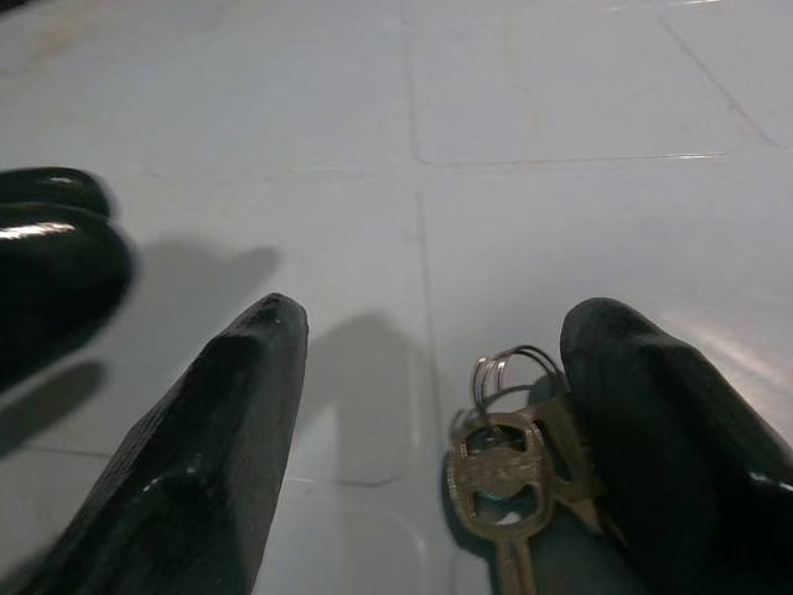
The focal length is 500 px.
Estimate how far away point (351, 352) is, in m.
0.123
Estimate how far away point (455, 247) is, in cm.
14.3
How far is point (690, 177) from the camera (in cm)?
14.9
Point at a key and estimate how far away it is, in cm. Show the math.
Pixel: (497, 471)
Edge pixels: (452, 503), (553, 503)
Size in pixels = 553 − 452 = 101 px
True size ≈ 1.7 cm
Distance from the camera = focal length × true size / size in pixels = 500 × 1.7 / 101 = 8.4 cm
